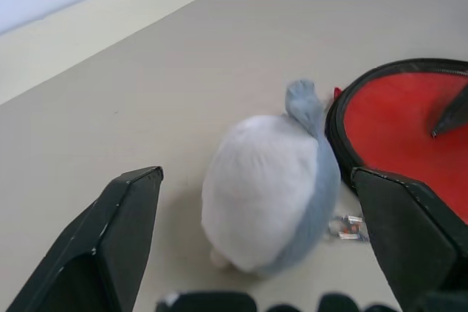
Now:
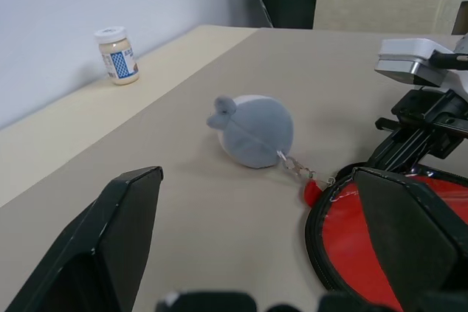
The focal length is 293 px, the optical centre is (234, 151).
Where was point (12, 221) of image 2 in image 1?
[43, 98]
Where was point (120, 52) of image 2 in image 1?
out of view
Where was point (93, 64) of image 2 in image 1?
out of view
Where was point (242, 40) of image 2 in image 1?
out of view
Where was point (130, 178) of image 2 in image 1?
on the gripper
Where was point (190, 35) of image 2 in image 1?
out of view
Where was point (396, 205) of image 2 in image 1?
on the gripper
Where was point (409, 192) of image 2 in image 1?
on the gripper
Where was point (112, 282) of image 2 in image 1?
on the gripper
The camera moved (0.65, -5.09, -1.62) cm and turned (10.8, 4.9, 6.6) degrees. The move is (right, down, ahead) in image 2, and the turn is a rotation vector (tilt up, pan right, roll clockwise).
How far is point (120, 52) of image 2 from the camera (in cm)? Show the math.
Same point in image 1: out of view, so can't triangulate
Depth ≈ 50.7 cm
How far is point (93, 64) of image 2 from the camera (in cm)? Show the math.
Same point in image 1: out of view, so can't triangulate
Depth ≈ 57.4 cm
